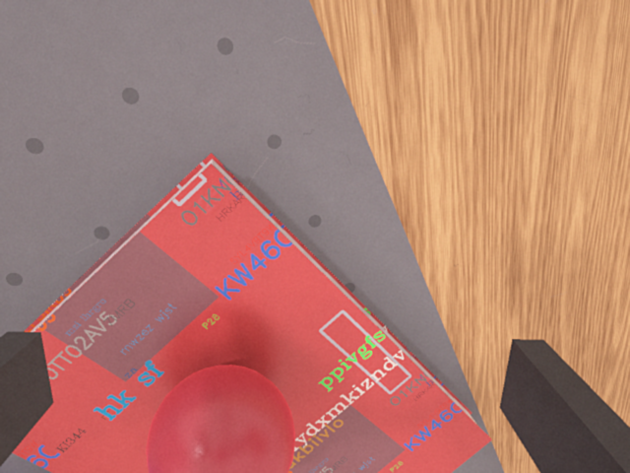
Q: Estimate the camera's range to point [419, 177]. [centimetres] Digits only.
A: 20.7
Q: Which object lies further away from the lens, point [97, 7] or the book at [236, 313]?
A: book at [236, 313]
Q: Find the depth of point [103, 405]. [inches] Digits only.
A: 7.4
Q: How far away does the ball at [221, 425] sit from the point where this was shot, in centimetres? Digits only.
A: 14.9
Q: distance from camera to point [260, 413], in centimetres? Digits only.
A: 15.7
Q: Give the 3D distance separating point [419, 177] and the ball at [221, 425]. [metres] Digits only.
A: 0.136
